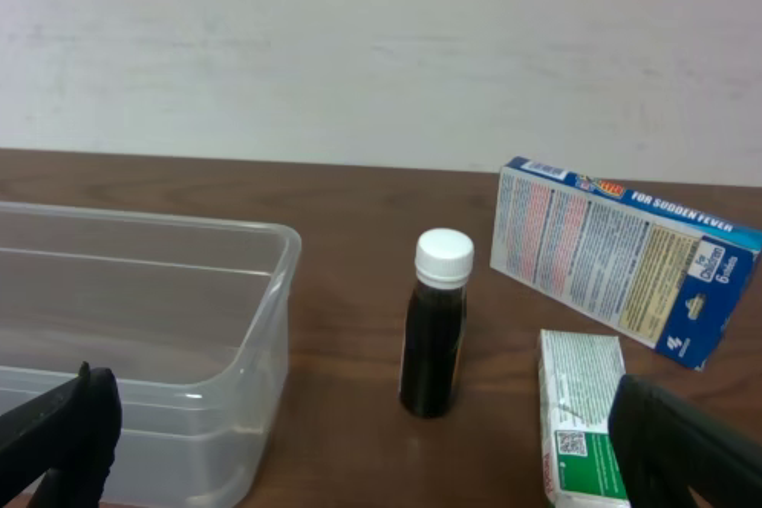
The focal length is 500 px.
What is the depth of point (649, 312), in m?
0.340
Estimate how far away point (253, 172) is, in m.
0.585
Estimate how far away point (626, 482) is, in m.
0.090
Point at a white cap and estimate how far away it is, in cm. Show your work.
Location: (446, 247)
Edge pixels: (441, 288), (447, 231)
Span in pixels = √((447 - 441)² + (288 - 231)²) = 57 px
True span ≈ 3.0 cm
Depth = focal length × true span / span in pixels = 500 × 3.0 / 57 = 26.3 cm
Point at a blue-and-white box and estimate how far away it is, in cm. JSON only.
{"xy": [646, 262], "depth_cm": 32.8}
